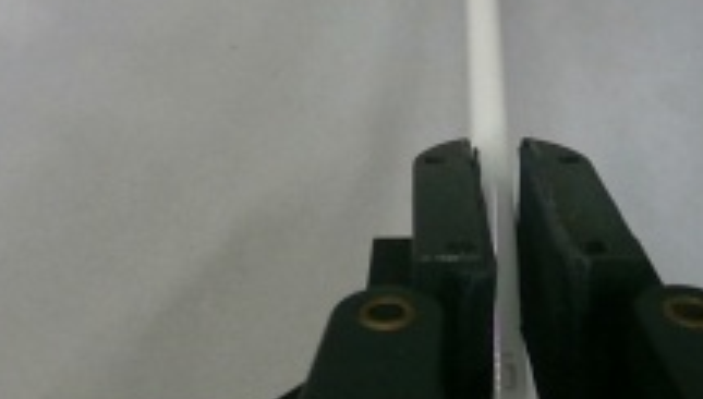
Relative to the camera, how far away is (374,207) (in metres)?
0.145

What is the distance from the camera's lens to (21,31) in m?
0.159

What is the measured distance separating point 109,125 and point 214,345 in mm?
51

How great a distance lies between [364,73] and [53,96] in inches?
2.54

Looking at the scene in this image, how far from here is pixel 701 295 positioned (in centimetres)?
6.9

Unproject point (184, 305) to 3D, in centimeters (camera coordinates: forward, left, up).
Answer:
(14.1, 3.1, -2.0)

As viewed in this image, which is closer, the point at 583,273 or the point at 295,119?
the point at 583,273

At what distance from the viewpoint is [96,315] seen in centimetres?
14.1

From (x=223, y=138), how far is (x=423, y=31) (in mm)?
49

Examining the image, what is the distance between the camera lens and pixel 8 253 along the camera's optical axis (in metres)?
0.145

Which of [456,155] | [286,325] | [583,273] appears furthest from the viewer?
[286,325]

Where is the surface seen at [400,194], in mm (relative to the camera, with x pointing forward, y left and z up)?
(146, -10, 1)

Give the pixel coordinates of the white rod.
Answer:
[485, 4]

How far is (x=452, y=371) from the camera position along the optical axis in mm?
75

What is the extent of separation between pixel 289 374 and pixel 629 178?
0.261ft

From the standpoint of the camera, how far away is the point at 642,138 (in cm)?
14.7

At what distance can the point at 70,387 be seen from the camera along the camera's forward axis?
13.7 centimetres
